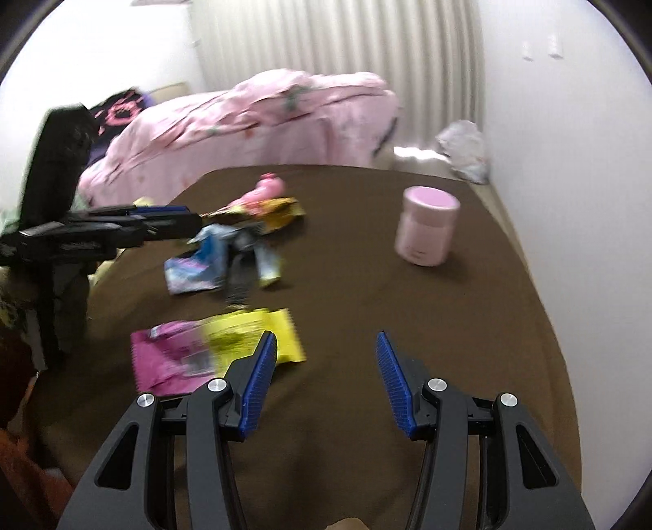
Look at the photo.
* **the point at x=228, y=267 range from camera:** 22.9 centimetres
* **depth at the point at x=328, y=179:** 39.7 centimetres
* **farther of the point at x=162, y=260 and the point at x=463, y=220:** the point at x=463, y=220
* **measured distance the point at x=328, y=179 to the point at x=463, y=220:** 22.3 centimetres
* **the point at x=159, y=279 depth (from camera):** 23.4 centimetres
* **the point at x=312, y=241 depth from viewpoint:** 26.9 centimetres
